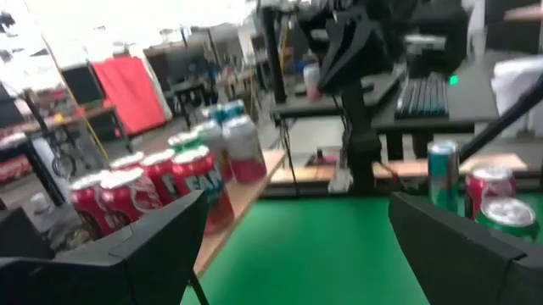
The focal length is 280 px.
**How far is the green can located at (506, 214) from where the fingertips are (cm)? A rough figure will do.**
The green can located at (506, 214) is 37 centimeters away.

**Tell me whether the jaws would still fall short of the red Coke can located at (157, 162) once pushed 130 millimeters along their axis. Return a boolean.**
True

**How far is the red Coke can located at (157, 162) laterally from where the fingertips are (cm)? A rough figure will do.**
18 centimeters left, roughly.

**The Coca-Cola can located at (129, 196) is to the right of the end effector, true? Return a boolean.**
False

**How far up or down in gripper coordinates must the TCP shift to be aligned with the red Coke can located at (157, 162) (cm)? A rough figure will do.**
The up/down offset of the red Coke can located at (157, 162) from the tool axis, in the gripper's frame, is 9 centimeters down.

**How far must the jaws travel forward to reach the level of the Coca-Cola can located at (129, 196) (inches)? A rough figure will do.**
8 inches.

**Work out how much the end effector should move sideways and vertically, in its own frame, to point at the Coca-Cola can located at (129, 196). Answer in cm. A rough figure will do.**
In the gripper's own frame, pointing the fingers straight at the Coca-Cola can located at (129, 196) calls for a shift of 19 centimeters left and 11 centimeters down.

